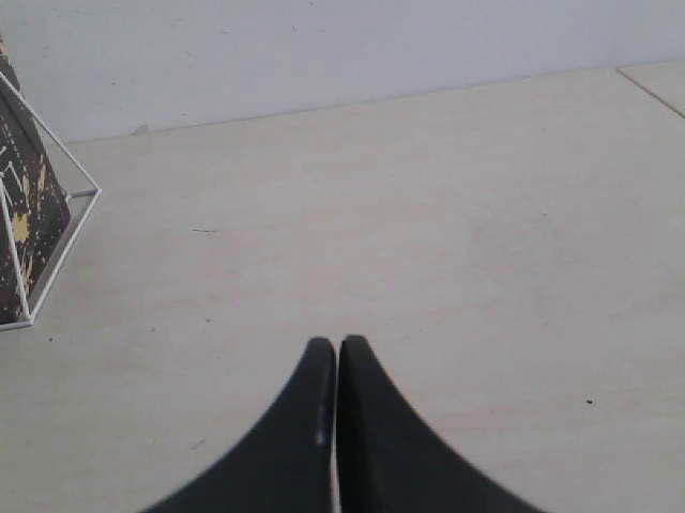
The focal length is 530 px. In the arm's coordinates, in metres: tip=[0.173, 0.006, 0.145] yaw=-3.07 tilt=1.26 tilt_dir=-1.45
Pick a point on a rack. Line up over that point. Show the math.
Rack: pixel (48, 231)
Going straight down, the gripper lands: below the image
Gap right in the image ≈ -0.274 m
Gap up in the image ≈ 0.289 m
Image right, in the arm's axes = (cos(yaw), sin(yaw)) = (cos(-3.07), sin(-3.07)) = (-0.997, -0.072)
Image up, in the arm's axes = (-sin(yaw), cos(yaw)) = (0.072, -0.997)
Move = gap right × image right + gap up × image up = -0.274 × (-0.997, -0.072) + 0.289 × (0.072, -0.997) = (0.294, -0.268) m
Target = tip + move = (0.173, 0.006) + (0.294, -0.268) = (0.467, -0.262) m
Distance to move = √(0.294² + (-0.268)²) = 0.398 m
Lined up before the move (within 0.02 m)? 0.398 ≥ 0.02, so no
